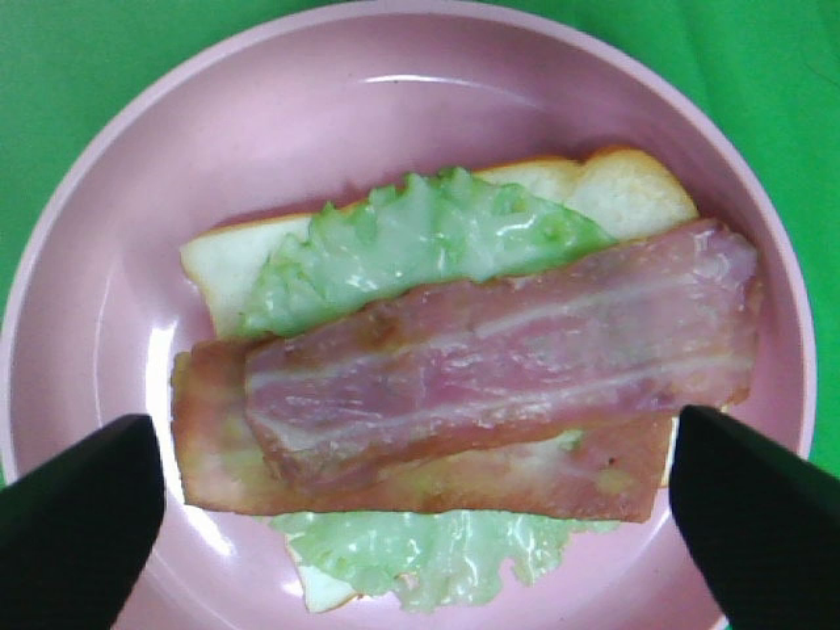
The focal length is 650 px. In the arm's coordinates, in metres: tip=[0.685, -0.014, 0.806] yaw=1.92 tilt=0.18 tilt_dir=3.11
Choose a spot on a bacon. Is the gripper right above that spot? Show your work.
Bacon: pixel (441, 370)
Spot straight below the gripper: (401, 376)
Error right in the picture ≈ 0.010 m
Error up in the picture ≈ 0.002 m
Picture right, in the arm's axes = (cos(yaw), sin(yaw)) = (cos(1.92), sin(1.92)) = (-0.342, 0.940)
Picture up, in the arm's axes = (-sin(yaw), cos(yaw)) = (-0.940, -0.342)
Move = error right · picture right + error up · picture up = 0.010 · (-0.342, 0.940) + 0.002 · (-0.940, -0.342) = (-0.005, 0.009) m
New position = tip + move = (0.685, -0.014) + (-0.005, 0.009) = (0.680, -0.005) m
Distance to move = √((-0.005)² + 0.009²) = 0.010 m
Lined up (within 0.02 m)? 0.010 < 0.02, so yes
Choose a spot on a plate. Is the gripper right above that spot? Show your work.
Plate: pixel (316, 105)
Spot straight below the gripper: (401, 376)
Error right in the picture ≈ -0.022 m
Error up in the picture ≈ 0.068 m
Picture right, in the arm's axes = (cos(yaw), sin(yaw)) = (cos(1.92), sin(1.92)) = (-0.342, 0.940)
Picture up, in the arm's axes = (-sin(yaw), cos(yaw)) = (-0.940, -0.342)
Move = error right · picture right + error up · picture up = -0.022 · (-0.342, 0.940) + 0.068 · (-0.940, -0.342) = (-0.056, -0.044) m
New position = tip + move = (0.685, -0.014) + (-0.056, -0.044) = (0.629, -0.058) m
Distance to move = √((-0.056)² + (-0.044)²) = 0.071 m
Lined up (within 0.02 m)? 0.071 ≥ 0.02, so no
